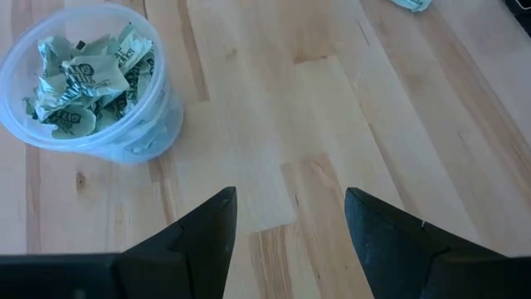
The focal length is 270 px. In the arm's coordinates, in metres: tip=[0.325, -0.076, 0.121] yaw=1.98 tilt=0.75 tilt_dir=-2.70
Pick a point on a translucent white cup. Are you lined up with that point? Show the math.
Translucent white cup: at (141, 136)
Spot straight below the gripper: (286, 231)
Gap right in the picture ≈ -0.098 m
Gap up in the picture ≈ 0.056 m
Picture right, in the arm's axes = (cos(yaw), sin(yaw)) = (cos(1.98), sin(1.98)) = (-0.398, 0.917)
Picture up, in the arm's axes = (-sin(yaw), cos(yaw)) = (-0.917, -0.398)
Move = gap right × picture right + gap up × picture up = -0.098 × (-0.398, 0.917) + 0.056 × (-0.917, -0.398) = (-0.012, -0.112) m
Target = tip + move = (0.325, -0.076) + (-0.012, -0.112) = (0.313, -0.188) m
Distance to move = √((-0.012)² + (-0.112)²) = 0.113 m
Lined up (within 0.02 m)? 0.113 ≥ 0.02, so no
